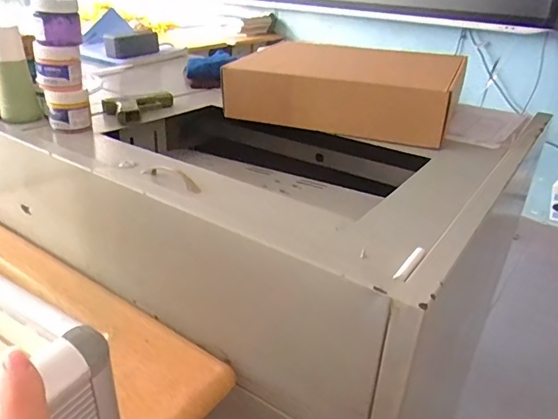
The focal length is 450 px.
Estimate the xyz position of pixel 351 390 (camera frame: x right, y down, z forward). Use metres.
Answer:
(0.061, 0.154, 0.385)

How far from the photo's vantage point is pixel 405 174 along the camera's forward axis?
728 millimetres

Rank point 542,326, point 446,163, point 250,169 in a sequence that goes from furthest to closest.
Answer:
point 542,326
point 250,169
point 446,163

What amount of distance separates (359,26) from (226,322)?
6.359ft

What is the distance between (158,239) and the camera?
46.5 cm

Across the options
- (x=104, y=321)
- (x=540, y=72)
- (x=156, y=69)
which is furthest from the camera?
(x=540, y=72)

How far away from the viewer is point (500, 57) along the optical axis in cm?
165.5

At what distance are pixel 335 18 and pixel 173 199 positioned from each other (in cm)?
190.6

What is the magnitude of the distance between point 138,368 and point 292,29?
2.086 m

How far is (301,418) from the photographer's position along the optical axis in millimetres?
438

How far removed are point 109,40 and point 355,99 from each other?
650mm

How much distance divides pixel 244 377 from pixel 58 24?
0.473m

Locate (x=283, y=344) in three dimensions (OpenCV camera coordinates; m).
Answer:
(0.004, 0.122, 0.413)

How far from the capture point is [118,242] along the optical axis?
1.689ft

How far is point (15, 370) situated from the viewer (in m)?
0.189

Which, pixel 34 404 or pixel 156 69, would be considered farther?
pixel 156 69

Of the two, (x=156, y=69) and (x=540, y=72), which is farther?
(x=540, y=72)

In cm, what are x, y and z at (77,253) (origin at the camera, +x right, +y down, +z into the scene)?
(-25.8, 5.7, 58.1)

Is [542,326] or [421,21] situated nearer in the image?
[542,326]

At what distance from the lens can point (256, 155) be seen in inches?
35.55

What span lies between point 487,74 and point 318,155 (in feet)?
3.959

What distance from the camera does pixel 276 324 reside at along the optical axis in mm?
409

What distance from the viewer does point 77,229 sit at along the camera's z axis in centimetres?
56.3
